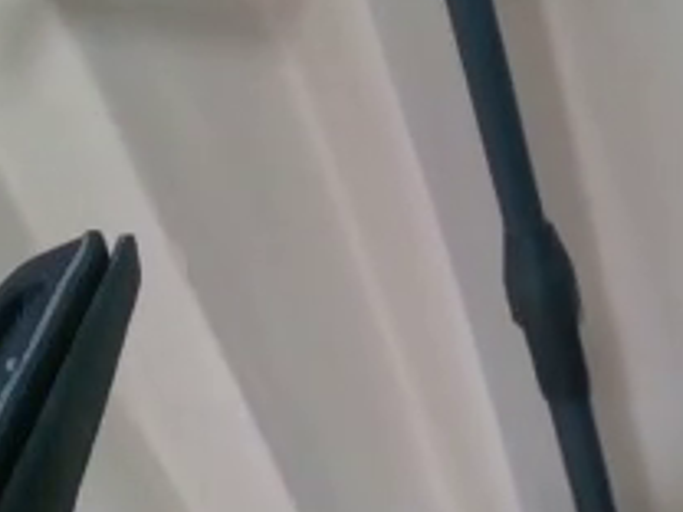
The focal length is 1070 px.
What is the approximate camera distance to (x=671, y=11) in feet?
2.01

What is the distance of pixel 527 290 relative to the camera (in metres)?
0.50

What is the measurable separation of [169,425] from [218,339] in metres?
0.12

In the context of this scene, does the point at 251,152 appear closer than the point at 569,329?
No

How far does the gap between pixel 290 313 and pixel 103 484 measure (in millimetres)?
239

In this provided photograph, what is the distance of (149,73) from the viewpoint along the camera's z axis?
650 mm

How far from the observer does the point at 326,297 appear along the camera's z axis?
0.75m

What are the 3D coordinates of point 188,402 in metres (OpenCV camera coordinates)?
(-0.108, 0.106, 0.788)

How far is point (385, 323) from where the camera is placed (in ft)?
2.52

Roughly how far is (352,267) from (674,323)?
0.23 metres

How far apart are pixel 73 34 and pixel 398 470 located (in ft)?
1.35

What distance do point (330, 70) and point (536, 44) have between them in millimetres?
128

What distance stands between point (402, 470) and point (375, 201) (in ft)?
0.81

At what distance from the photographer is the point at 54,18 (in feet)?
2.04

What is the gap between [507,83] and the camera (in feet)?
1.49

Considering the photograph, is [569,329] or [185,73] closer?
[569,329]

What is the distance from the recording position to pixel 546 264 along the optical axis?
49.4 cm

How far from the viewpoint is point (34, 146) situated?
68.5 centimetres

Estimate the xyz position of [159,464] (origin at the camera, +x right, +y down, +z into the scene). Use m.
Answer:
(-0.142, 0.166, 0.863)

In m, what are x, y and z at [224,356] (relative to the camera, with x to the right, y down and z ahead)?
(-0.077, 0.069, 0.741)
